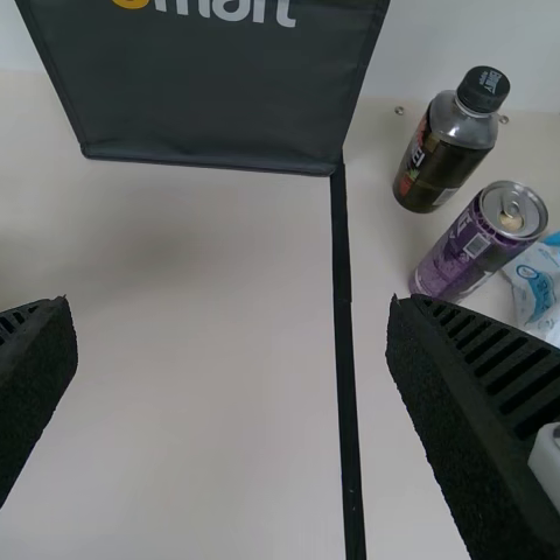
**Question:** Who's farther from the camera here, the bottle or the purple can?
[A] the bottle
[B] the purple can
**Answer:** A

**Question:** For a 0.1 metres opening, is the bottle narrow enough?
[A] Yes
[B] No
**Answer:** A

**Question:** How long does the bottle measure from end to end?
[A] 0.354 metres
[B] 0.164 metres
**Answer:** B

